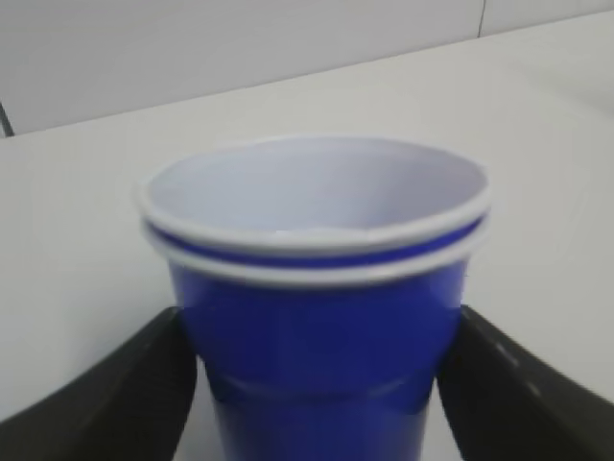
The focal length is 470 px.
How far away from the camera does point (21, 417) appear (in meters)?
0.072

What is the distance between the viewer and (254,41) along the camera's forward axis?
1.145 ft

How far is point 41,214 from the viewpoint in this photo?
0.242 meters

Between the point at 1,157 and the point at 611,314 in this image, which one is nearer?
the point at 611,314

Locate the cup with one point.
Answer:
(317,289)

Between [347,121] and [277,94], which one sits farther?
[277,94]

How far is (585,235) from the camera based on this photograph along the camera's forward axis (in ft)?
0.735

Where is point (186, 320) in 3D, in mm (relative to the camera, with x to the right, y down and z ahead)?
(-26, 23, 101)

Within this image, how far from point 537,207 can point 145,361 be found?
0.215 metres

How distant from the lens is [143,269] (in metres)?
0.210

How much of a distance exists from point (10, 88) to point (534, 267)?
31.1cm

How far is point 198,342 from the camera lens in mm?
98

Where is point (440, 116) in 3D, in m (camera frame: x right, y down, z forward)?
(0.092, -0.067, 0.324)

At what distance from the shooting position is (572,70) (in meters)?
0.387

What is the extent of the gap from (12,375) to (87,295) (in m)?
0.040

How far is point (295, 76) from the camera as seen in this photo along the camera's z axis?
382 millimetres

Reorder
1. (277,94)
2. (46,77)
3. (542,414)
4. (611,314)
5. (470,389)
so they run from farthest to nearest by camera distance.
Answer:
(277,94)
(46,77)
(611,314)
(470,389)
(542,414)

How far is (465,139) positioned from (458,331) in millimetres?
219
